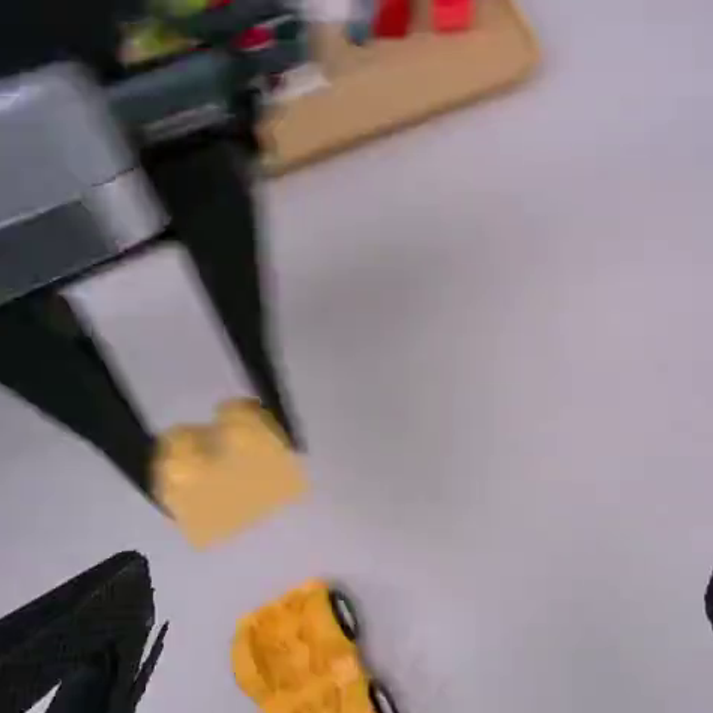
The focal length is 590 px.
- What movement along the gripper's own three axes takes its tips to the car at (296,656)?
- 6.8 cm left, 18.6 cm down and 13.0 cm forward to get there.
